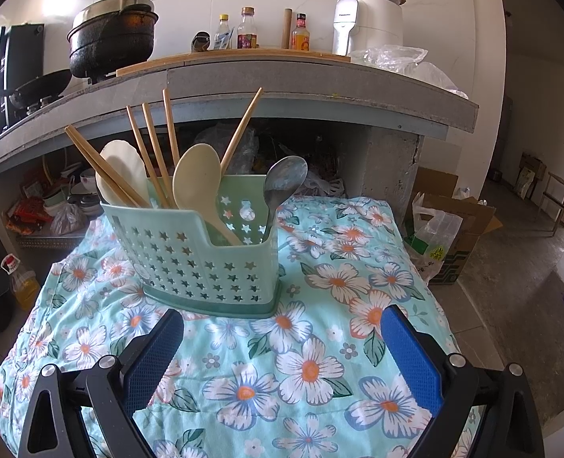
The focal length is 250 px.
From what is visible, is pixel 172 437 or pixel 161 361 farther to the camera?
pixel 172 437

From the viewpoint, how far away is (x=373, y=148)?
460mm

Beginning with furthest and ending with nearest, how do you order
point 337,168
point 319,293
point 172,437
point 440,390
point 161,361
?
1. point 337,168
2. point 319,293
3. point 172,437
4. point 161,361
5. point 440,390

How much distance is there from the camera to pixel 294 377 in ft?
0.641

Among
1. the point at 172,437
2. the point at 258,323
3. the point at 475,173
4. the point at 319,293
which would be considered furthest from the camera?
the point at 475,173

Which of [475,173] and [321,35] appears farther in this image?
[475,173]

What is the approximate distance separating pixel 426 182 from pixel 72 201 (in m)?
1.365

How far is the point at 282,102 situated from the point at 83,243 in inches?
18.36

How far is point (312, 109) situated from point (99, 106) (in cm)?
40.6

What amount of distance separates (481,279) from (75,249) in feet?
5.466

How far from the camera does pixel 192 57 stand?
0.318 m

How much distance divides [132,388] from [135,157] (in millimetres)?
241

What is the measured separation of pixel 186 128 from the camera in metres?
0.796

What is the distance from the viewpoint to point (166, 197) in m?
0.233

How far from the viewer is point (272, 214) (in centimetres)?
21.5

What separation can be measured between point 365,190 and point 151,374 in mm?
521

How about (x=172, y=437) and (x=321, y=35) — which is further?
(x=321, y=35)

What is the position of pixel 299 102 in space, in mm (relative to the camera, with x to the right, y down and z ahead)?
(30, -222, 387)

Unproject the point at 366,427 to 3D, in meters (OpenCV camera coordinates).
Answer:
(0.073, 0.168, 0.149)

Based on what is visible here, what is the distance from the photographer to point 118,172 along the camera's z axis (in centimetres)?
20.5

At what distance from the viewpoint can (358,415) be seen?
16.0 cm

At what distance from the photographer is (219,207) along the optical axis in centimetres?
24.6

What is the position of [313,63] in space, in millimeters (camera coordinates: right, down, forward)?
(52, -270, 329)
